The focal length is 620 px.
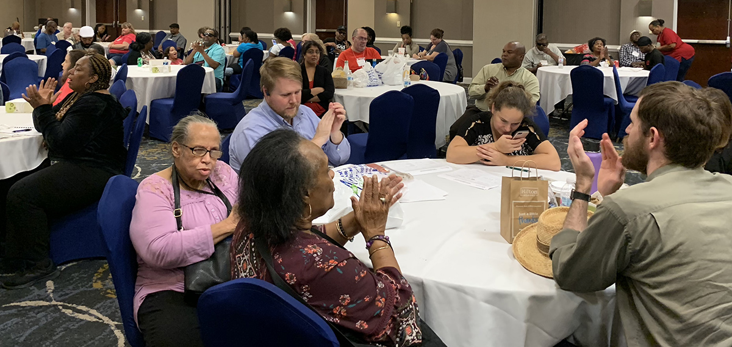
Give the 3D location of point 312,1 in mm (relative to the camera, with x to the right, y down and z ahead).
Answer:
(-1450, -4613, 16750)

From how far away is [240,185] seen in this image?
1.55 m

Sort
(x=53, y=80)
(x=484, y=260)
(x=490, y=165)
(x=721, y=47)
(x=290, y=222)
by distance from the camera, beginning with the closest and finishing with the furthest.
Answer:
(x=290, y=222) → (x=484, y=260) → (x=490, y=165) → (x=53, y=80) → (x=721, y=47)

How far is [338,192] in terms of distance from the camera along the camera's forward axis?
2266 mm

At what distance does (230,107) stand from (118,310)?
4777 millimetres

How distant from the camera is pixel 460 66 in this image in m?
12.2

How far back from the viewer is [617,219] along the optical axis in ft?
4.88

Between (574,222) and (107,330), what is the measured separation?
87.1 inches

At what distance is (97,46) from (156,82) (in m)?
2.16

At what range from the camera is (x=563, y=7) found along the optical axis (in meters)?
12.9

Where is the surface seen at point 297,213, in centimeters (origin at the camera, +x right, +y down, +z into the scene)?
(-16, 10, 150)

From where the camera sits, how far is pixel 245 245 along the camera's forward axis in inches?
62.0

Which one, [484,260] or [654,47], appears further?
[654,47]

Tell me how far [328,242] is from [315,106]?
4.38 m

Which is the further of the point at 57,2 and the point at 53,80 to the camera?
the point at 57,2

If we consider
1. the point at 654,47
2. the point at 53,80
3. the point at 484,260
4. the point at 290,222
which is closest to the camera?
the point at 290,222

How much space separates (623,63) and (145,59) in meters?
7.53

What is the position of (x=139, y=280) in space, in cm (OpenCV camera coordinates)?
(-77, 36, 211)

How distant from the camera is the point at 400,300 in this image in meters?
1.56

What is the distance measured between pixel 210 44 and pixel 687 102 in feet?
27.3

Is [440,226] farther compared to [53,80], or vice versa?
[53,80]

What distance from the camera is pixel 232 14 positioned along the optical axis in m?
17.5

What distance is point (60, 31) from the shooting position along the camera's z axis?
17406 mm
